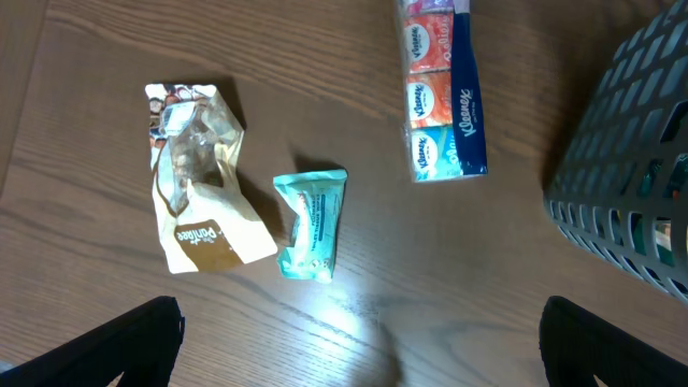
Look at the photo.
**Question:** Which of the plastic packet seen at (x=443, y=127) or the small teal soft packet seen at (x=312, y=189) would a right-to-left scan of the image pass over first?
**Answer:** the plastic packet

**Question:** If the robot turned its wrist camera as little as possible so that the snack bag seen at (x=213, y=234) ended up dead centre, would it turn left or right?
**Answer:** left

**Question:** Turn the picture a quarter turn clockwise: would the small teal soft packet seen at (x=312, y=189) be below or above the plastic packet seen at (x=443, y=127)?
**Answer:** above

**Question:** To keep a napkin apart from the snack bag seen at (x=213, y=234), which side of the photo, right or left, should it be placed on?
**Answer:** right

**Question:** Looking from the bottom of the picture upward, is the small teal soft packet seen at (x=312, y=189) seen later than the plastic packet seen at (x=443, y=127)?
**Answer:** no

